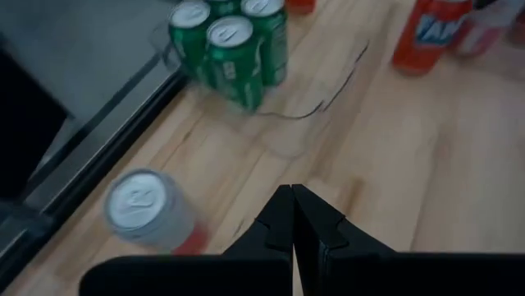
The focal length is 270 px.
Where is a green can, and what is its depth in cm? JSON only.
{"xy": [234, 41], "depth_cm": 29.7}
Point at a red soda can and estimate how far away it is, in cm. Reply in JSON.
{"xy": [438, 16], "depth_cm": 33.5}
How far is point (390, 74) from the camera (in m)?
0.426
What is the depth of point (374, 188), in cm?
33.1
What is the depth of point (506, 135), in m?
0.358
